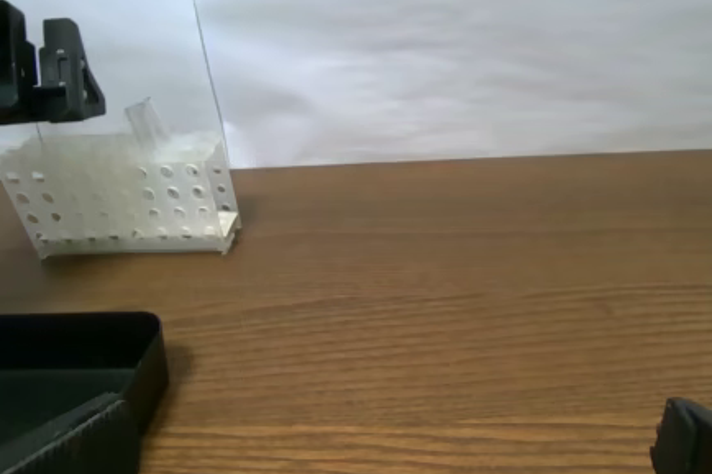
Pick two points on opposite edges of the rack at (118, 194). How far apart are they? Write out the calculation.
Actual size ≈ 19.0 cm
Edges: (2, 182), (230, 175)
Apparent size = sqrt((230 - 2)^2 + (182 - 175)^2) = 228 px
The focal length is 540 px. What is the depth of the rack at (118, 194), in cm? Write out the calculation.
Depth = focal length * actual size / apparent size = 540 * 19.0 / 228 = 45.0 cm
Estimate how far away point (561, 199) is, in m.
0.528
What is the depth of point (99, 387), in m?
0.343
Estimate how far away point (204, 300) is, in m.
0.418
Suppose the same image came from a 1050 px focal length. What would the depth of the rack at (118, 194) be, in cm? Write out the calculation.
Depth = focal length * actual size / apparent size = 1050 * 19.0 / 228 = 87.5 cm
